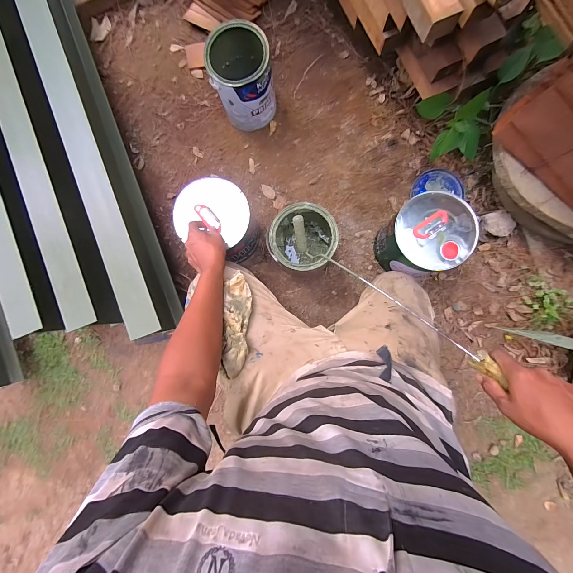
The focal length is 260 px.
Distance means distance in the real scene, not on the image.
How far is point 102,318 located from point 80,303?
0.066 metres

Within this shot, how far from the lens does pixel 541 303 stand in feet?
2.550

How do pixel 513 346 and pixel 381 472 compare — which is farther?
pixel 513 346

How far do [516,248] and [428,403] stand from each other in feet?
2.152

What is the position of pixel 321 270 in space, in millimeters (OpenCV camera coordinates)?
(111, -52, 843)

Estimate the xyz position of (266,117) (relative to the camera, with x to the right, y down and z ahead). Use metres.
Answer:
(-0.066, -0.551, 0.855)

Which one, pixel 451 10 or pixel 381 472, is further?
pixel 451 10

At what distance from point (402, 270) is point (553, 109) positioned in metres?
0.463

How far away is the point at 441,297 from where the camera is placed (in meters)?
0.838

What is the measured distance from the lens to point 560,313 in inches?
30.28

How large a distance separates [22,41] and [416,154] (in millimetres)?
1193

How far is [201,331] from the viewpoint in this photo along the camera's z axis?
42.5 centimetres

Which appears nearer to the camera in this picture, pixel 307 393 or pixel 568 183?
pixel 307 393

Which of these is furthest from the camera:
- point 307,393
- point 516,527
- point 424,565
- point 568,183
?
point 516,527

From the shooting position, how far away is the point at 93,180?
659 millimetres

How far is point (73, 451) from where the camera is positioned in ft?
2.727

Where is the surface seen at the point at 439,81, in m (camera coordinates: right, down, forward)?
(0.427, -0.573, 0.734)

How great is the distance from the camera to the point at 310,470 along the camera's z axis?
23.3cm

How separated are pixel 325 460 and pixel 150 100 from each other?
1187 millimetres

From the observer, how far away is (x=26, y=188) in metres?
0.671

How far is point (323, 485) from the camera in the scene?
0.704 feet

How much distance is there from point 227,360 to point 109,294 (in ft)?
1.263

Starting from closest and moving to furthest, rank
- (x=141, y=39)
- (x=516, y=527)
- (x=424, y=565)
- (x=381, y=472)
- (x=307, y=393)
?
1. (x=424, y=565)
2. (x=381, y=472)
3. (x=307, y=393)
4. (x=516, y=527)
5. (x=141, y=39)
